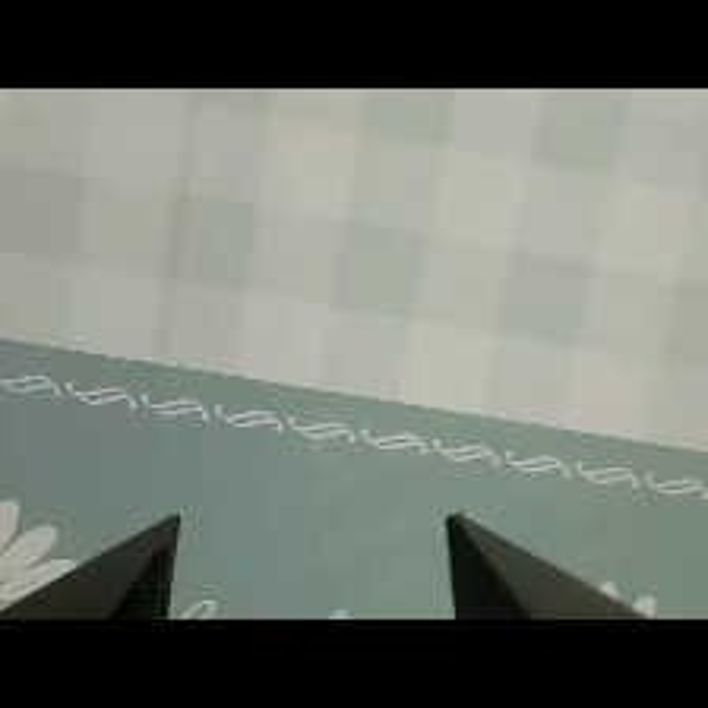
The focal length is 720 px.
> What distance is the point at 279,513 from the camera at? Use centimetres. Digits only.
35.8
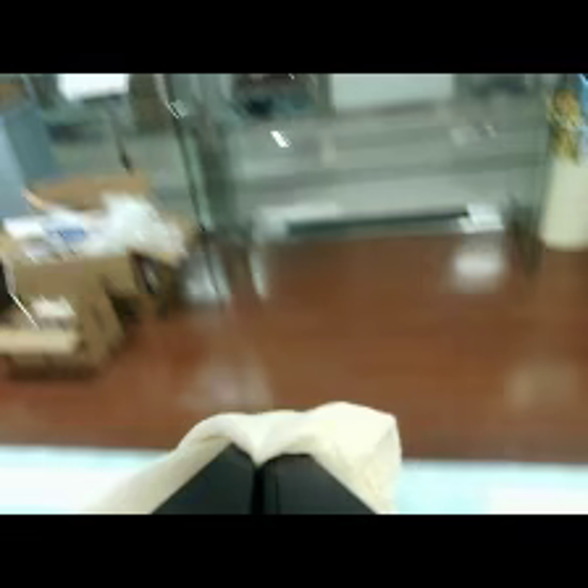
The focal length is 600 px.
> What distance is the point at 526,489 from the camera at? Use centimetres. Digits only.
77.6
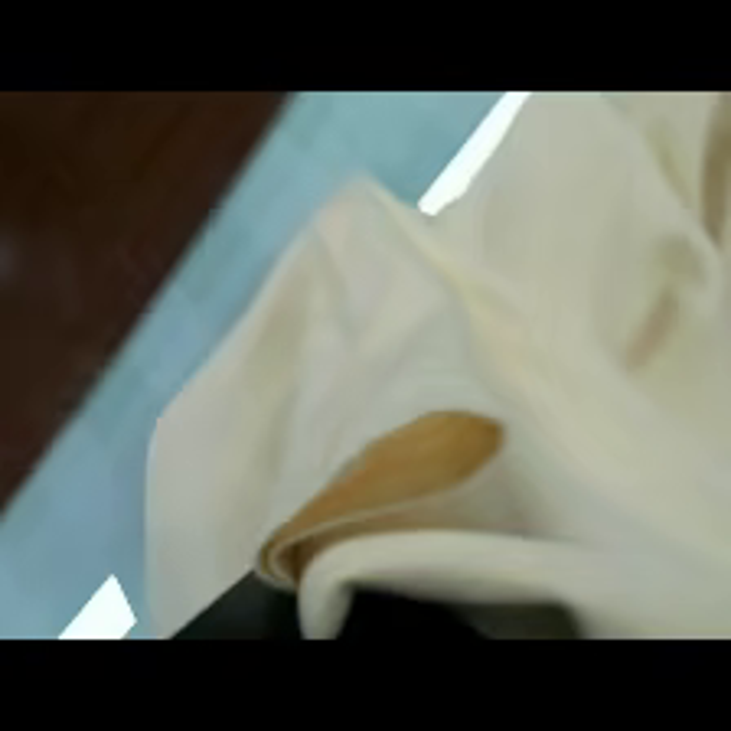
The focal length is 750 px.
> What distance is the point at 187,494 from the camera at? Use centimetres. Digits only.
29.9
